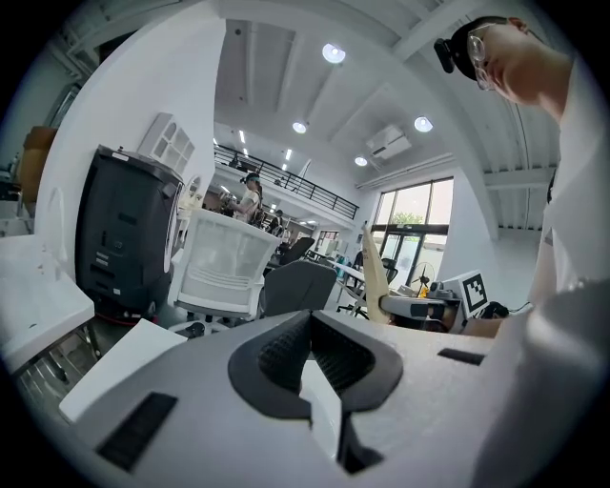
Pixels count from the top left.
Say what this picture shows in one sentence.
It shows a wide-angle view past a black gripper into a busy indoor workspace with chairs, equipment and several people.
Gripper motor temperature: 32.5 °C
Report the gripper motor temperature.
32.5 °C
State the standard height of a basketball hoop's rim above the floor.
10 feet (about 3.05 m)
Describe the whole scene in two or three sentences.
A fisheye view shows a bright, white-walled workspace with office chairs, a large dark cabinet-like machine on the left and a railed upper level at the back. A person wearing glasses and a head-mounted device leans in at the upper right, and other people are further back. Black gripper fingers are in the foreground, above a light grey surface.
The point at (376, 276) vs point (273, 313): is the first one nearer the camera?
Yes.
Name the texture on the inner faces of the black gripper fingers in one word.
Ridged
